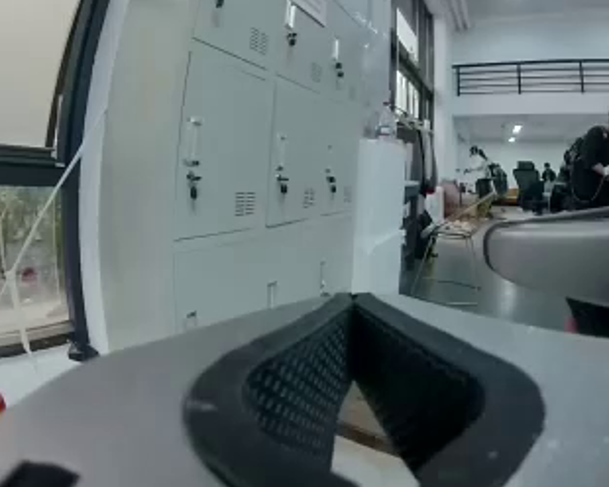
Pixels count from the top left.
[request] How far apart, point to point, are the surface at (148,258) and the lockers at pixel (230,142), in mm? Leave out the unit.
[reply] 335
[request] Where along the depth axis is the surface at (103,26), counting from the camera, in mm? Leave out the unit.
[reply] 847
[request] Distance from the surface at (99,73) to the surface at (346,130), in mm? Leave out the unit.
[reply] 993
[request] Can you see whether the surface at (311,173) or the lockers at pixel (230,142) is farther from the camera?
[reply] surface at (311,173)
